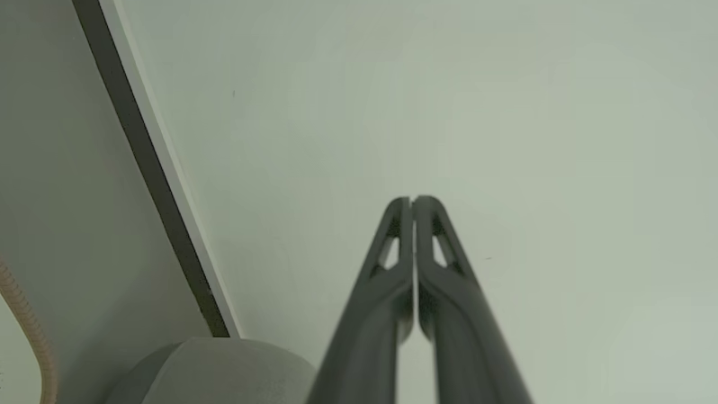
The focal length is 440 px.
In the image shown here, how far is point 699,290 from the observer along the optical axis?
78.6cm

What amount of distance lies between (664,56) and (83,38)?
835 mm

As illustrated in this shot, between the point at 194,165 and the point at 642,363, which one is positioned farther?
the point at 642,363

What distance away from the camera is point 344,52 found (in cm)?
62.3

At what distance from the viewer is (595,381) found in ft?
3.19

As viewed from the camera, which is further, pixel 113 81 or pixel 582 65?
pixel 113 81

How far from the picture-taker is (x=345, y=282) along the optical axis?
887 mm

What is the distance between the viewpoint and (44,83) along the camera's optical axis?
0.60 meters

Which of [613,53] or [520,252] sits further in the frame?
[520,252]

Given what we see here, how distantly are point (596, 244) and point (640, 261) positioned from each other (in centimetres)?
9.7

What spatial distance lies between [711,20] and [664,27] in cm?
6.2

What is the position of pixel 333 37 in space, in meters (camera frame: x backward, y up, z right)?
(-0.612, 0.233, -0.035)

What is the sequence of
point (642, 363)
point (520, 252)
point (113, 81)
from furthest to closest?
point (642, 363) → point (520, 252) → point (113, 81)

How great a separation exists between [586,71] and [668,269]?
44.4cm

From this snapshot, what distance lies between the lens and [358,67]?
24.90 inches

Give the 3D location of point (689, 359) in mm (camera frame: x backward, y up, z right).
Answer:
(-899, -349, 725)

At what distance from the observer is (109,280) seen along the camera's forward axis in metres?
0.73

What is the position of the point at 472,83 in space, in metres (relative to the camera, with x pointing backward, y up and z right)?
(-0.623, 0.175, 0.168)

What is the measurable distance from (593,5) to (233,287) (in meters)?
0.82

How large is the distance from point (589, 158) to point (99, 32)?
0.77 meters

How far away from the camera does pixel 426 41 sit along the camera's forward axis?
0.60m

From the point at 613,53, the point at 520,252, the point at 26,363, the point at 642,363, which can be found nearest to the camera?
the point at 26,363

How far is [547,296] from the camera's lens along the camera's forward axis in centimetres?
84.6
